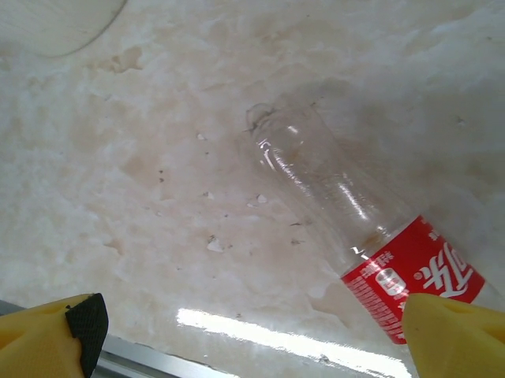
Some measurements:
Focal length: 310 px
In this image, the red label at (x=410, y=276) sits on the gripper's right.
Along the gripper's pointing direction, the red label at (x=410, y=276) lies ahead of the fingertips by 2 inches.
